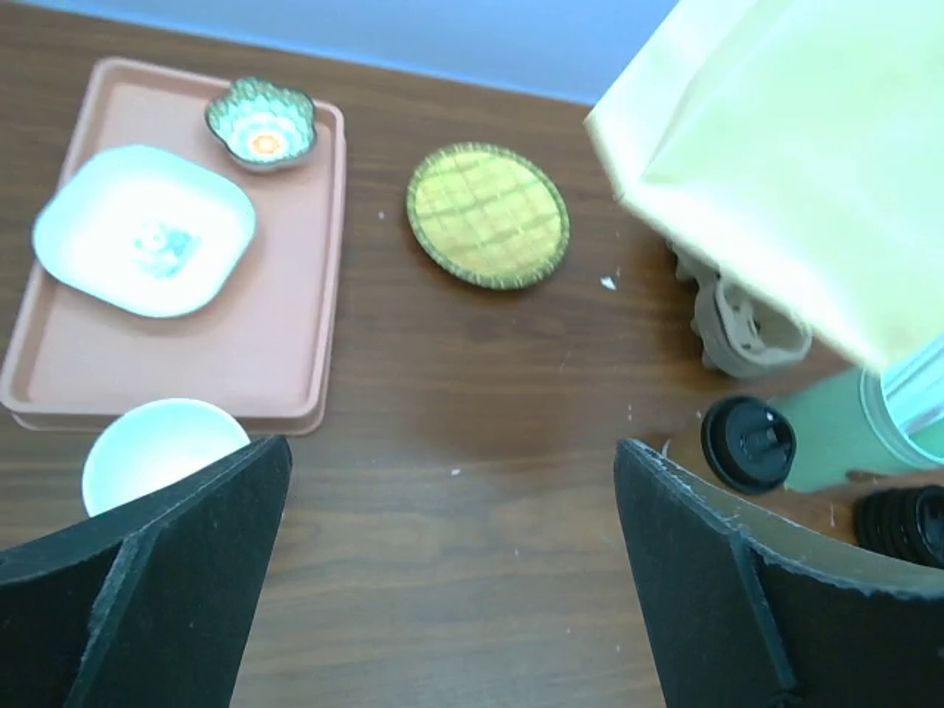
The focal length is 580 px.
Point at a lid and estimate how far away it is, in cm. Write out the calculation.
Pixel: (748, 441)
Endpoints: (749, 397), (749, 493)
Apparent size = 493 - 397 = 96 px
Actual size ≈ 8.4 cm
Depth = focal length · actual size / apparent size = 580 · 8.4 / 96 = 50.8 cm
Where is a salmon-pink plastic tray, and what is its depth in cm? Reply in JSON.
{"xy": [86, 360], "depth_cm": 44.8}
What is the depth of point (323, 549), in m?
0.46
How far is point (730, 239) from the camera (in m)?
0.28
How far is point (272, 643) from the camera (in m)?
0.43
